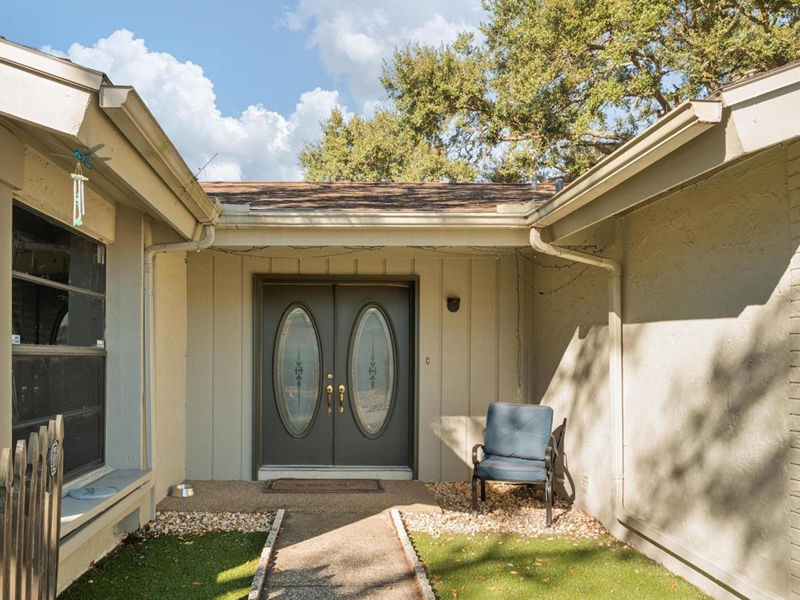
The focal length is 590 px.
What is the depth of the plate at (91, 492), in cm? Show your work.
Edges: (68, 492), (116, 492)
Physical size ≈ 35.8 cm
Apparent size = 116 - 68 = 48 px
Depth = focal length * physical size / apparent size = 590 * 35.8 / 48 = 440.0 cm
